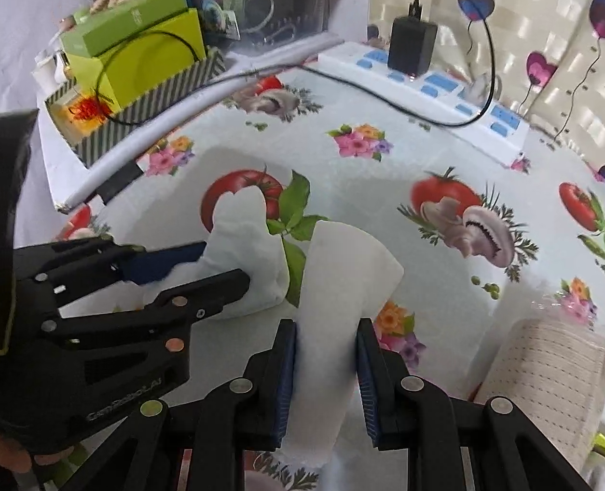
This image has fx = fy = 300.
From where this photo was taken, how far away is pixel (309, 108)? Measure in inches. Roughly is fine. 11 in
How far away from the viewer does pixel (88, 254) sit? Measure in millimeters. 138 mm
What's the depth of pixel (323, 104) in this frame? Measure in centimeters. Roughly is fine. 29 cm
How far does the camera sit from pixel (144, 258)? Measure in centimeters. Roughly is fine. 15 cm
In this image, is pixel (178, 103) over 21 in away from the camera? No
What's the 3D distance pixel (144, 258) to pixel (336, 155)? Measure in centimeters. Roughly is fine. 17 cm
